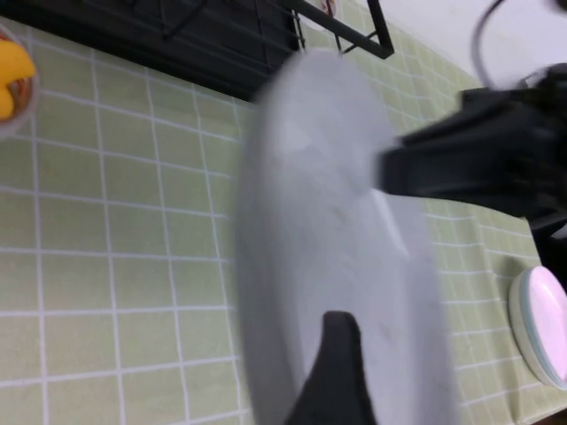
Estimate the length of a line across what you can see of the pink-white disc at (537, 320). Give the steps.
Real size ≈ 18.0 cm
Opposite edges: (537, 266), (537, 378)
Size in pixels = 378 − 266 = 112 px
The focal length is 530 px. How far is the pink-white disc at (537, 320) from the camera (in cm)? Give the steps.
Distance = focal length × real size ÷ size in pixels = 530 × 18.0 ÷ 112 = 85.2 cm
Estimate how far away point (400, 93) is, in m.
0.867
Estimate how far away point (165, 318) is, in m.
0.406
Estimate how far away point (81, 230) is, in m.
0.389
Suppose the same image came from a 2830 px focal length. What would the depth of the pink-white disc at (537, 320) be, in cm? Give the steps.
Distance = focal length × real size ÷ size in pixels = 2830 × 18.0 ÷ 112 = 454.8 cm
